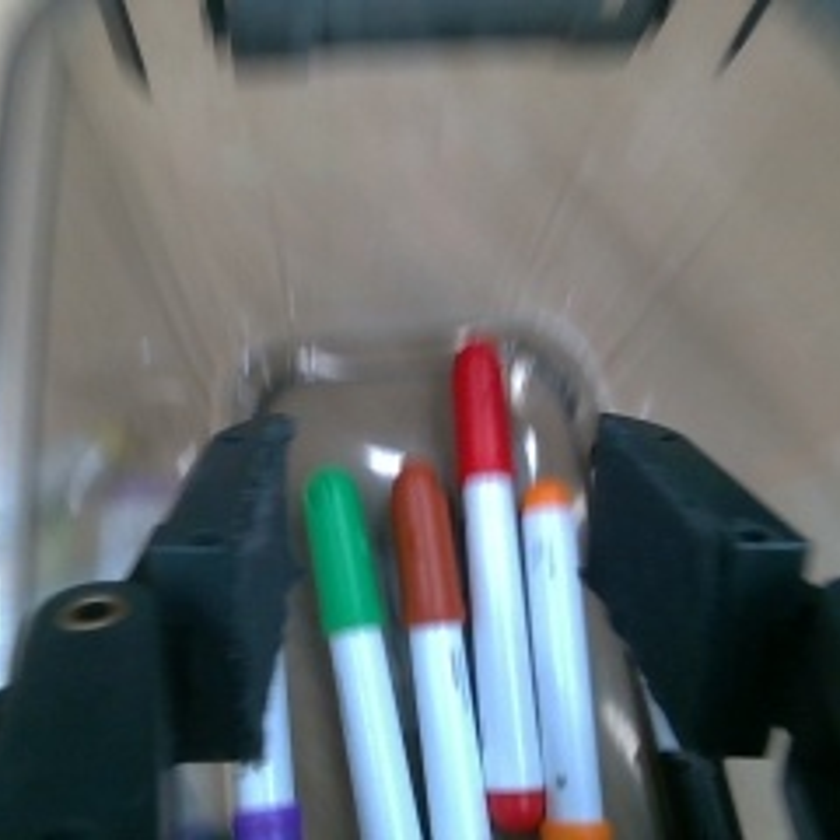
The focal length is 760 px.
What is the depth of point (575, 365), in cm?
25.2
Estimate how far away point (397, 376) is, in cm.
24.7
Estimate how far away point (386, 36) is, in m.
0.162
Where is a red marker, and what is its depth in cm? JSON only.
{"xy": [484, 428], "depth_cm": 22.1}
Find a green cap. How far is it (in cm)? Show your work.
Location: (348, 600)
Edges: (324, 471), (355, 625)
Apparent size = √((355 - 324)² + (625 - 471)²) = 157 px
True size ≈ 4.3 cm
Distance from the camera = focal length · true size / apparent size = 760 · 4.3 / 157 = 20.8 cm
